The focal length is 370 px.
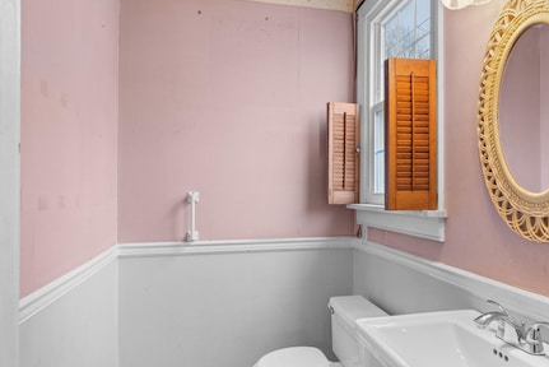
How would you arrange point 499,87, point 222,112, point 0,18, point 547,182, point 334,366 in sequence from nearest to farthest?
point 0,18
point 547,182
point 499,87
point 334,366
point 222,112

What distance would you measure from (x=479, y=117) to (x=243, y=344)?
1.75 metres

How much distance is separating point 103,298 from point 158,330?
0.44 metres

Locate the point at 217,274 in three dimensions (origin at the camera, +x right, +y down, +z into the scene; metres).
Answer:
(-0.34, 0.55, 2.18)

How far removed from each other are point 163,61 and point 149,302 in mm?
1370

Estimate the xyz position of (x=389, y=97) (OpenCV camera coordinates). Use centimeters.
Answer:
(48, -35, 153)

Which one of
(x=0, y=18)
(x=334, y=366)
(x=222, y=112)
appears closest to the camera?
(x=0, y=18)

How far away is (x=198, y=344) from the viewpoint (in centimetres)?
213

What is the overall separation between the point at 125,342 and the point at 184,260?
0.55 m

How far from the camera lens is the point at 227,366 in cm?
214

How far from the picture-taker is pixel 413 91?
1.55 m

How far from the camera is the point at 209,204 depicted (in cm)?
219

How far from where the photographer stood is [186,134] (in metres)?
2.20

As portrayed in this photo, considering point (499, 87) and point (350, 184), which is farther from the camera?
point (350, 184)

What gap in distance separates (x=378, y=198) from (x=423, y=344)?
1069mm

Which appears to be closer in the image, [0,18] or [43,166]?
[0,18]

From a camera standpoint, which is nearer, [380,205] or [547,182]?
[547,182]

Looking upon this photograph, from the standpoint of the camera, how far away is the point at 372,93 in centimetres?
226

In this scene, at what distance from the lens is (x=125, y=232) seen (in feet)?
6.89

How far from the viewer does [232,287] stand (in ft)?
7.18

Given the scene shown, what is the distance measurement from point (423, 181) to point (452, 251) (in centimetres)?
31

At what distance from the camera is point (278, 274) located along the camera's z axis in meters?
2.24

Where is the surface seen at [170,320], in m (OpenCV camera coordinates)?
(-0.60, 0.80, 2.12)
